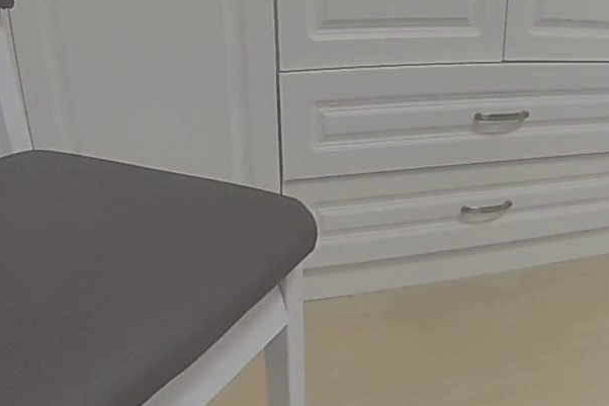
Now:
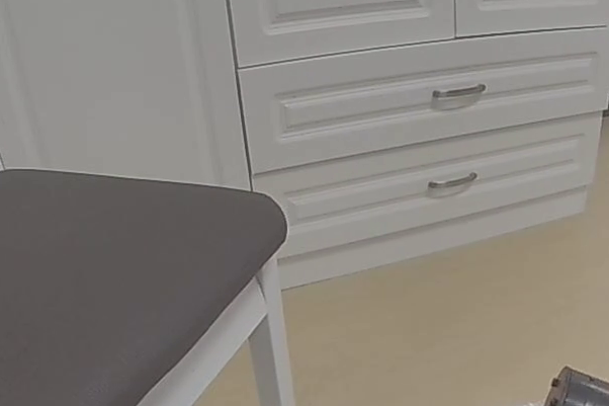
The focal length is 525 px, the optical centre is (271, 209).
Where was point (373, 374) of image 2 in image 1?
[387, 396]
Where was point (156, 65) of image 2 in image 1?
[197, 60]
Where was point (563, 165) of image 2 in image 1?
[600, 202]
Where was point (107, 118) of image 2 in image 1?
[143, 110]
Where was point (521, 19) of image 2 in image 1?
[571, 48]
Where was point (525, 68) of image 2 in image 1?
[570, 98]
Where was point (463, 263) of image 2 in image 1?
[489, 292]
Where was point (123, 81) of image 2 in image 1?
[163, 74]
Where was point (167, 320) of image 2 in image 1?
[182, 319]
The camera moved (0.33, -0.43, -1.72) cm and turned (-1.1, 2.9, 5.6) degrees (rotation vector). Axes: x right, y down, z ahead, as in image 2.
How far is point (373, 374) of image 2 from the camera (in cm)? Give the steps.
Same point in image 1: (387, 396)
Lens distortion: too large to triangulate
Estimated depth ≈ 80.4 cm
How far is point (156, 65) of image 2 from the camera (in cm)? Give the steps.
Same point in image 1: (197, 60)
Lens distortion: small
With the camera's turn undone = (197, 60) rotated by (1.1, -2.9, -5.6) degrees = (154, 57)
Parallax in y = 57 - 65 = -8 px, too small to triangulate
Estimated depth ≈ 78.7 cm
